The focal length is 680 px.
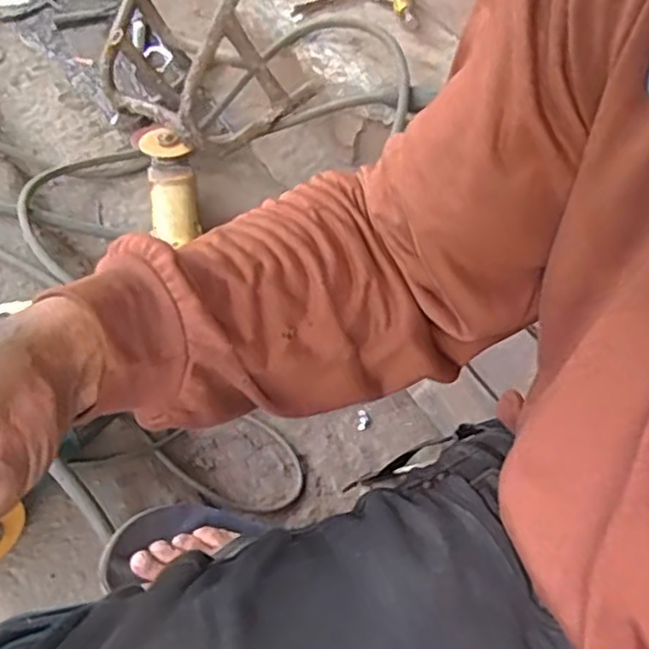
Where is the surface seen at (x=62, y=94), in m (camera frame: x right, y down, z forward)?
(-0.445, -0.381, 1.177)

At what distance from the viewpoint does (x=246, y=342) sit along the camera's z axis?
0.306 m

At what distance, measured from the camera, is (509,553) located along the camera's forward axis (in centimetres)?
32.6

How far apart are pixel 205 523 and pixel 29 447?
0.417 meters

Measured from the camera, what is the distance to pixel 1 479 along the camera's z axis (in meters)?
0.197

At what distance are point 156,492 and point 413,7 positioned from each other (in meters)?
0.792

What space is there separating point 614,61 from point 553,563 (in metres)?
0.192

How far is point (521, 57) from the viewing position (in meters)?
0.272

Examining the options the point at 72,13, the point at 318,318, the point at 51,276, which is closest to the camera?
the point at 318,318

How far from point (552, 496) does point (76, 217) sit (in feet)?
2.745

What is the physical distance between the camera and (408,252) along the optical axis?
1.143ft

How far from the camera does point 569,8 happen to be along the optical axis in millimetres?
252

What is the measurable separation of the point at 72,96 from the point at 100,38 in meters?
0.181

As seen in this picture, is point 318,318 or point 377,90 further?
point 377,90

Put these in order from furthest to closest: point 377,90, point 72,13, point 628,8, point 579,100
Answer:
point 72,13
point 377,90
point 579,100
point 628,8

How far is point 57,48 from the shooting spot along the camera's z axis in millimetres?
1268

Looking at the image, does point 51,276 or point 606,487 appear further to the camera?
point 51,276

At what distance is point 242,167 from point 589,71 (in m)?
0.859

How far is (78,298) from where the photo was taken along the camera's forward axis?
250 millimetres

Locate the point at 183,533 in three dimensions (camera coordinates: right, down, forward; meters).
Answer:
(-0.128, 0.189, 0.587)

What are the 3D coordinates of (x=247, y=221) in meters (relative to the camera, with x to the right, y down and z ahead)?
(-0.039, -0.048, 0.340)

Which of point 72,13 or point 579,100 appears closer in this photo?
point 579,100

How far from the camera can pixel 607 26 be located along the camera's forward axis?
0.801ft
